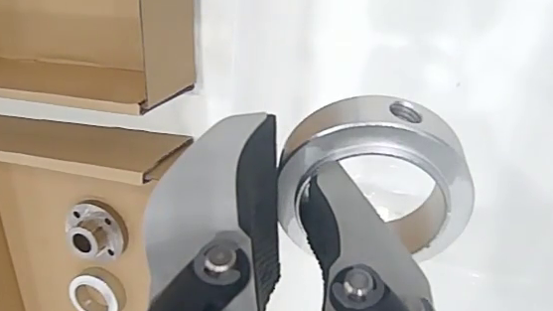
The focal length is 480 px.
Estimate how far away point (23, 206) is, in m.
0.42
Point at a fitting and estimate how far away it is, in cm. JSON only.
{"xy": [97, 225], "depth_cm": 38.5}
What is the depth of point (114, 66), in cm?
33.9
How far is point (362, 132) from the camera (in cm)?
10.9
